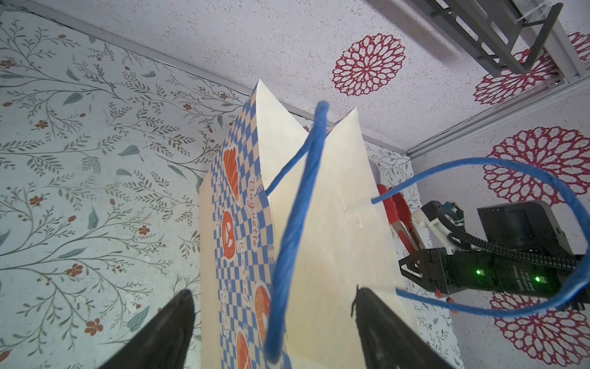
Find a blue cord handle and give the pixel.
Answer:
(298,224)

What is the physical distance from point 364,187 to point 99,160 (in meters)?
0.403

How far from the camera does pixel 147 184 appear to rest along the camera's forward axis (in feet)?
1.175

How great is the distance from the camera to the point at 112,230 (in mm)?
316

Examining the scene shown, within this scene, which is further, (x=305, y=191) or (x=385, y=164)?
(x=385, y=164)

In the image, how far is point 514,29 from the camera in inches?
15.32

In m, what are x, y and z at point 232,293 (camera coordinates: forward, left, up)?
(0.215, 0.047, -0.108)

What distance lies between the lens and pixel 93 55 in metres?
0.387

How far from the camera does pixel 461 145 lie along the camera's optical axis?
2.373 feet

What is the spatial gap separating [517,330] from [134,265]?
0.921 meters

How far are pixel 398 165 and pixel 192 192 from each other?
0.715 meters

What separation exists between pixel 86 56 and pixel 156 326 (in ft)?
1.687

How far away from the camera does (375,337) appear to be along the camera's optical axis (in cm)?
7.8

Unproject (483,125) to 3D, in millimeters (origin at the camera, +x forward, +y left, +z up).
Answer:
(663, -667, 174)

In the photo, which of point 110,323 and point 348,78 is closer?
point 110,323

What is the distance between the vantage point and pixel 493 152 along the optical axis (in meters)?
0.647

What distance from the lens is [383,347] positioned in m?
0.074

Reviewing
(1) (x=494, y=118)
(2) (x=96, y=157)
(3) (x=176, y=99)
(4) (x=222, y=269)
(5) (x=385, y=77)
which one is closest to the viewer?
(4) (x=222, y=269)
